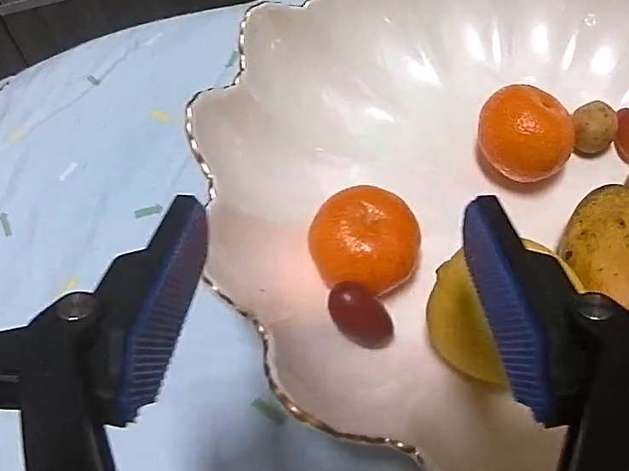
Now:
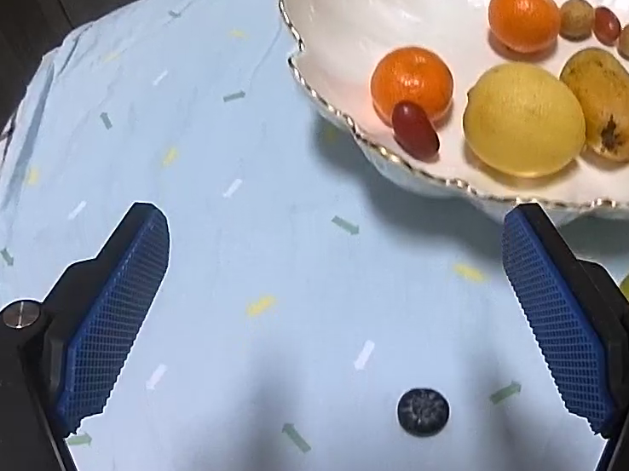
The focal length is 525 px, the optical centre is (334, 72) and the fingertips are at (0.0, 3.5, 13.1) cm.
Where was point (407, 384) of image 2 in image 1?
out of view
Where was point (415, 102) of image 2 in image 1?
[362, 283]
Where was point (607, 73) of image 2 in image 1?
out of view
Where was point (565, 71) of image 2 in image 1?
[573, 229]
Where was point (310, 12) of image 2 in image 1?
[229, 136]
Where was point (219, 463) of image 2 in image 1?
out of view
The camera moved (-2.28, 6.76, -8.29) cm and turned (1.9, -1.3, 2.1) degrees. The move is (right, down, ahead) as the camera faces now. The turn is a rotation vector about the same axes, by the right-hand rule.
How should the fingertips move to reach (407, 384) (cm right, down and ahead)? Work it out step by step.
Same point in image 1: out of view, so can't triangulate
Estimated depth: about 19.5 cm
Right of the camera: about 3.1 cm
Down from the camera: about 13.4 cm
From the fingertips = (right, down, depth) - fingertips = (3.1, 13.4, 19.5) - (0.0, 3.5, 13.1) = (3.1, 9.9, 6.4) cm
If I closed now, would that point be between the fingertips? no
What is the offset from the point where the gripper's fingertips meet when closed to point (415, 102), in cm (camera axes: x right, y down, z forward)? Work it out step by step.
Same point in image 1: (362, 283)
Lens distortion: small
With the camera's turn undone = (362, 283) rotated by (-1.9, 1.3, -2.1) degrees = (383, 302)
Disparity in y = 302 - 102 = 200 px
Pixels from centre = 302 - 72 = 230 px
Depth = (focal length * move down - pixels from centre * move ahead) / disparity = (525 * 6.76 - 230 * (-8.29)) / 200 = (3549 - (-1906.7)) / 200 = 5455.7 / 200 = 27.3 cm
Right of the camera = (x - centre x) * depth / focal length = (415 - 334) * 27.3 / 525 = 4.2 cm
Down from the camera = (y - centre y) * depth / focal length = (102 - 72) * 27.3 / 525 = 1.6 cm
From the fingertips = (right, down, depth) - fingertips = (4.2, 1.6, 27.3) - (0.0, 3.5, 13.1) = (4.2, -1.9, 14.2) cm
If I closed now, would that point be between the fingertips? no
